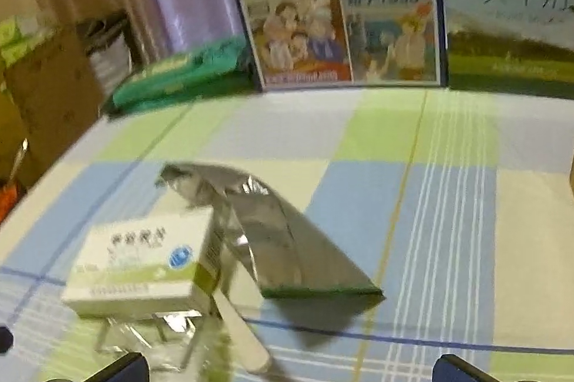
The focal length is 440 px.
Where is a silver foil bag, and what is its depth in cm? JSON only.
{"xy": [283, 250], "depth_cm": 24.9}
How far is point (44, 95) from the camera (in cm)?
101.6
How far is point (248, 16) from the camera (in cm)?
44.5
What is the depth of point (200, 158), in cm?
43.4
